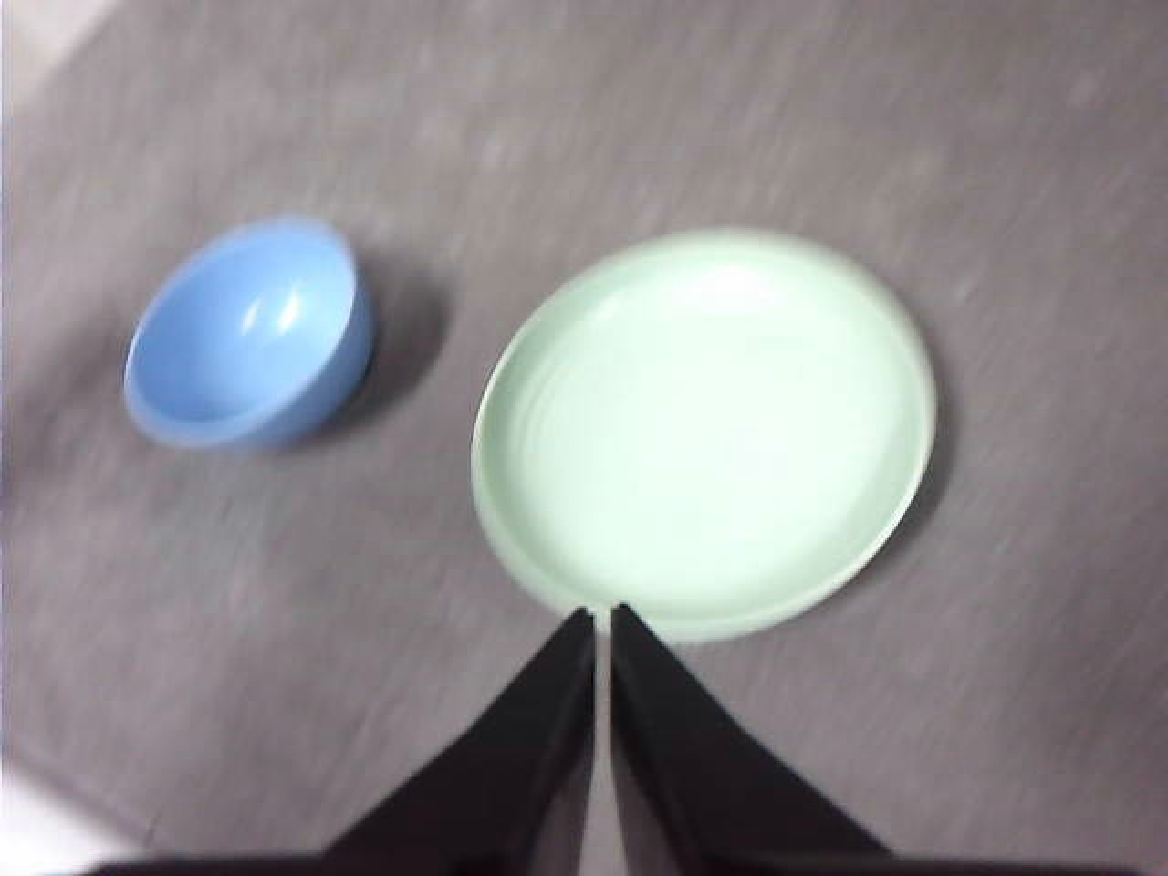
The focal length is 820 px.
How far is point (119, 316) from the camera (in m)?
0.547
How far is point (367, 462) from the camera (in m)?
0.429
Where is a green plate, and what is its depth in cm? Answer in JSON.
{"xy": [705, 427], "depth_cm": 37.9}
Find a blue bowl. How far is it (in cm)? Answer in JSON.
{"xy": [249, 333], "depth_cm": 48.6}
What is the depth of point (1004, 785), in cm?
28.2
